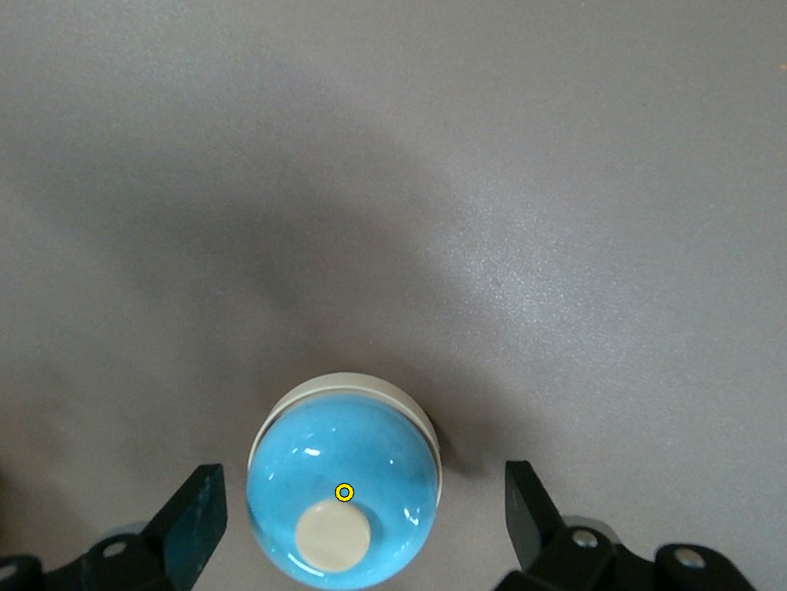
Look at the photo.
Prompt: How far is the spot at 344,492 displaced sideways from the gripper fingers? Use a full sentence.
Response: The TCP must translate sideways to align with the spot at 344,492, by 0.3 cm left.

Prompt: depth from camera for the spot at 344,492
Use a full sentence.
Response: The camera is separated from the spot at 344,492 by 12.7 cm.

